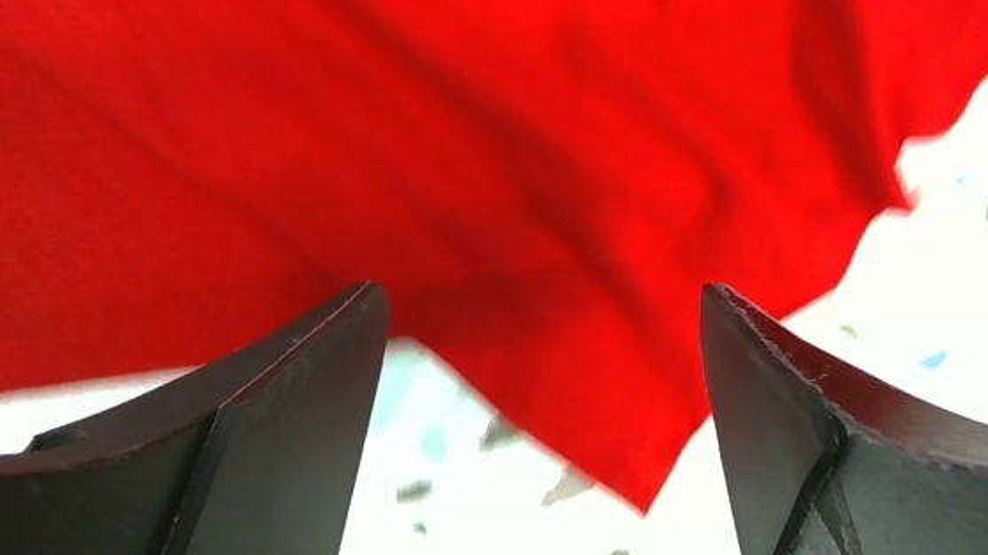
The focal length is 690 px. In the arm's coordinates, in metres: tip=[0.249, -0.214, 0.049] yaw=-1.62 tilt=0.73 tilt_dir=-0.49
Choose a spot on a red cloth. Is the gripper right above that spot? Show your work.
Red cloth: at (541, 45)
Spot straight below the gripper: (495, 251)
Error right in the image: about 0.012 m
Error up in the image: about 0.054 m
Image right, in the arm's axes = (cos(yaw), sin(yaw)) = (cos(-1.62), sin(-1.62)) = (-0.049, -0.999)
Image up, in the arm's axes = (-sin(yaw), cos(yaw)) = (0.999, -0.049)
Move = error right * image right + error up * image up = 0.012 * (-0.049, -0.999) + 0.054 * (0.999, -0.049) = (0.053, -0.015) m
Goal = tip + move = (0.249, -0.214) + (0.053, -0.015) = (0.302, -0.229) m
Length of the move = sqrt(0.053^2 + (-0.015)^2) = 0.055 m
Lined up (within 0.02 m)? 0.055 >= 0.02, so no
